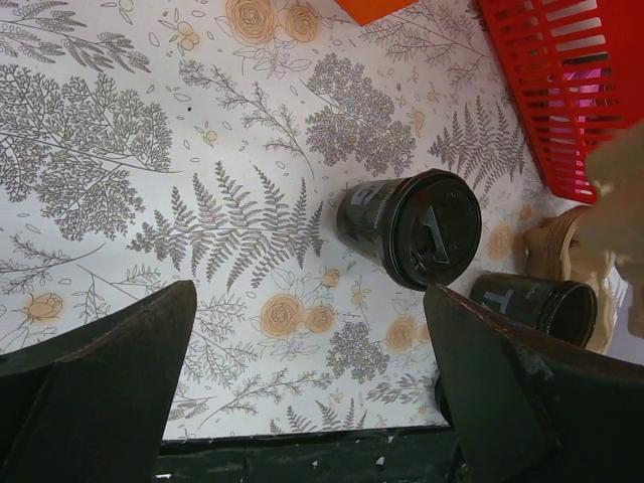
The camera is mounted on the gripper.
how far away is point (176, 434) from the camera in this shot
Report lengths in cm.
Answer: Point (176, 434) sits about 31.8 cm away.
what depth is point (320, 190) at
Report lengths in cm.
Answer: Roughly 34.1 cm.
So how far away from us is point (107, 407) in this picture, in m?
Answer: About 0.087 m.
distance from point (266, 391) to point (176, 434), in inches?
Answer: Around 3.1 in.
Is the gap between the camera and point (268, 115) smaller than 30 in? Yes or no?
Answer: Yes
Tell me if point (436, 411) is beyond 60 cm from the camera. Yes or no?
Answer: No
